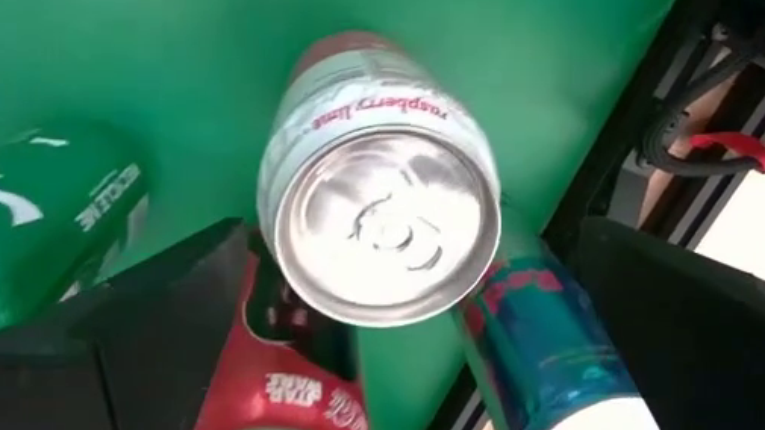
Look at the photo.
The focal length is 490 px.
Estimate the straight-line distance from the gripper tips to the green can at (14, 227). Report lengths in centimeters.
12.0 cm.

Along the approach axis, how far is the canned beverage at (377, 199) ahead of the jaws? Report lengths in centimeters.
0.8 cm.

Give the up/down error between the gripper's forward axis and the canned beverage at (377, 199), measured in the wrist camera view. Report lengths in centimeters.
Up by 0.6 cm.

